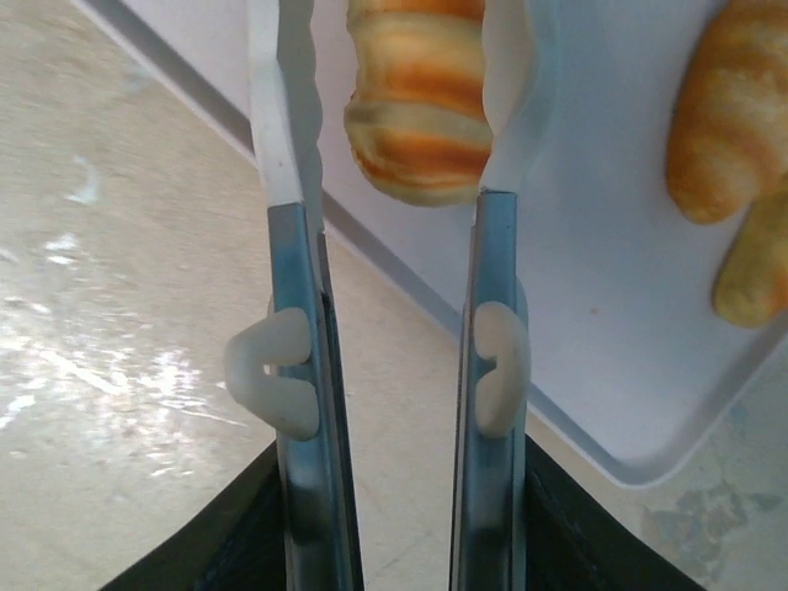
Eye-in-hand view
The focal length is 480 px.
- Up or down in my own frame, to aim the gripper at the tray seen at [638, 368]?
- Down.
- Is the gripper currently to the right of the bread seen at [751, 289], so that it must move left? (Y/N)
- N.
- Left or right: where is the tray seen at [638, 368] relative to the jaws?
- Right.
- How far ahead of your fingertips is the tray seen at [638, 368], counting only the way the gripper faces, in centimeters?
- 13.0 centimeters.
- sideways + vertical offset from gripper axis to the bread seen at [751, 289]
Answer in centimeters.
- Right by 16.7 centimeters; down by 3.2 centimeters.
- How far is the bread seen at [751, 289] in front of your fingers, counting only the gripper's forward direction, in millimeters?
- 136 millimeters.
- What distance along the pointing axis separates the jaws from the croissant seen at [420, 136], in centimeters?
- 5.5 centimeters.
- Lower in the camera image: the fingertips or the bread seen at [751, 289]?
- The fingertips.
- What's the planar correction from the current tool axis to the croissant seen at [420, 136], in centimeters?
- Right by 0.4 centimeters; up by 5.2 centimeters.
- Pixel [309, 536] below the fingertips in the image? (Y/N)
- Y.
